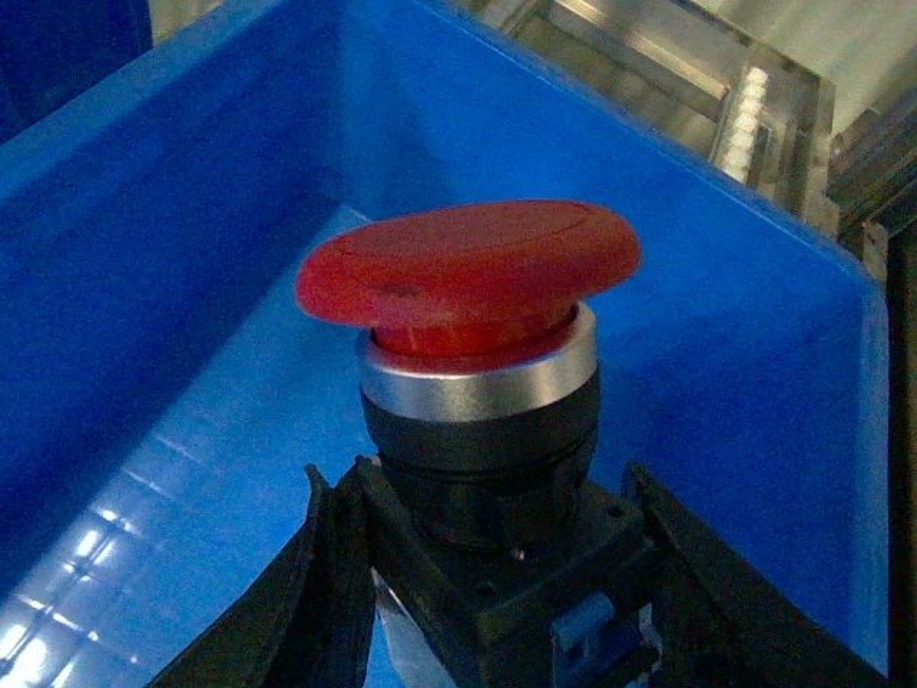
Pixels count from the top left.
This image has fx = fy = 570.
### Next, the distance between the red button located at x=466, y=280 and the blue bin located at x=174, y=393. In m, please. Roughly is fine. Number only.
0.29

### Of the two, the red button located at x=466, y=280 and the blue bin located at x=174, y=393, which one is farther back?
blue bin

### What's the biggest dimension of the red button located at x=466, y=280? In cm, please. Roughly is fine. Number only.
5

